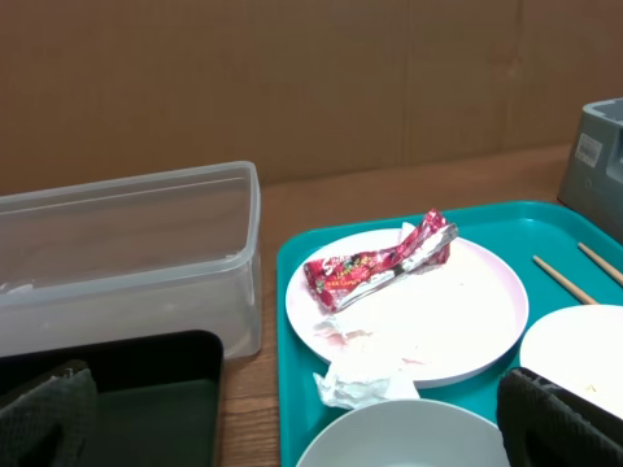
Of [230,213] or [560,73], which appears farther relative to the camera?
[560,73]

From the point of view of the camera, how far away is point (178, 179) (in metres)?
0.413

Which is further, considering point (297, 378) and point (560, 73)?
point (560, 73)

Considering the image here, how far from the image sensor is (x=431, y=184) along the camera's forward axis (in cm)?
56.1

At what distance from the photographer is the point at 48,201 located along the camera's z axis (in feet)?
1.350

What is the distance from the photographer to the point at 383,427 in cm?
21.9

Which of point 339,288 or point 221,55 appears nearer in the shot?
point 339,288

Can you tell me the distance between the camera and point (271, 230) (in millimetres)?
502

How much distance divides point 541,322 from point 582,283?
0.130m

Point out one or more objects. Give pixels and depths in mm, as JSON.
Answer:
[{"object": "brown cardboard wall", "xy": [271, 77], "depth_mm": 547}]

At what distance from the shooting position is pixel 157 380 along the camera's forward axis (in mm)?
305

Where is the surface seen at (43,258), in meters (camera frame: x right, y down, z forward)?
(-0.287, 0.027, 0.439)

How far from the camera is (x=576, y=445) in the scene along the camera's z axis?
0.071 m

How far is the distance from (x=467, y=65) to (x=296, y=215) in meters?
0.300

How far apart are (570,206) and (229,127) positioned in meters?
0.429

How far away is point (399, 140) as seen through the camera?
60.1 centimetres

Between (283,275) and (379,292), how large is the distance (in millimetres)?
94

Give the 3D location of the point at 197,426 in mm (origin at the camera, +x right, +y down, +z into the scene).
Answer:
(-75, 128, 275)
